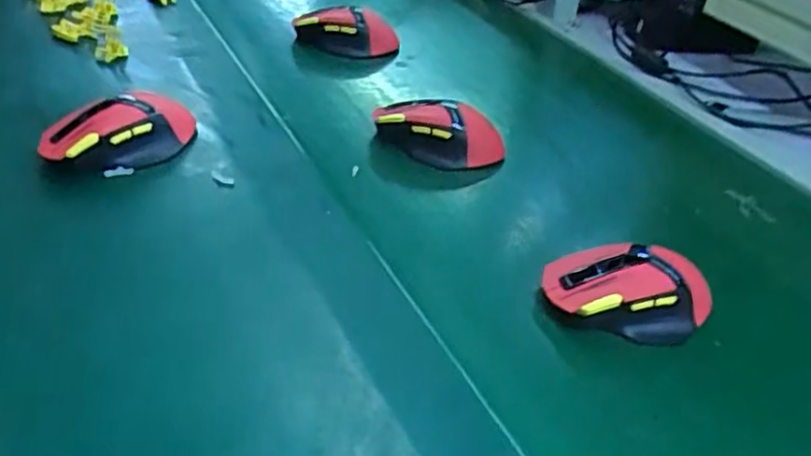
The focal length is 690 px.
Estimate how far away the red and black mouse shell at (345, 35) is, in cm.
77.7
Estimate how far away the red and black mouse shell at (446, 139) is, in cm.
61.3
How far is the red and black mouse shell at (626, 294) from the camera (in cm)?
47.0
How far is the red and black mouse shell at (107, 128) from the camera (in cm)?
55.9
